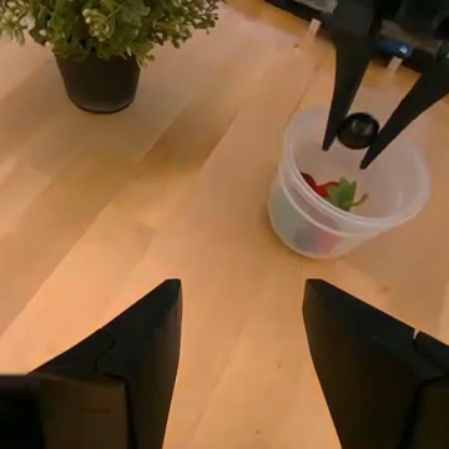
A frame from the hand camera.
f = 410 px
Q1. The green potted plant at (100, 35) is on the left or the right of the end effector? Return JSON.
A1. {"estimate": "left"}

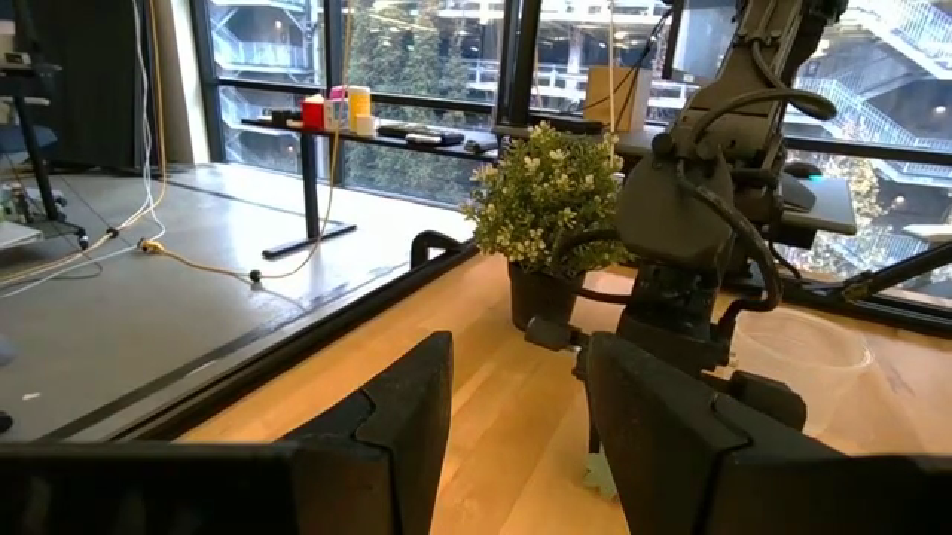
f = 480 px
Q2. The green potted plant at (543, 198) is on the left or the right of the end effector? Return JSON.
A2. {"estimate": "right"}

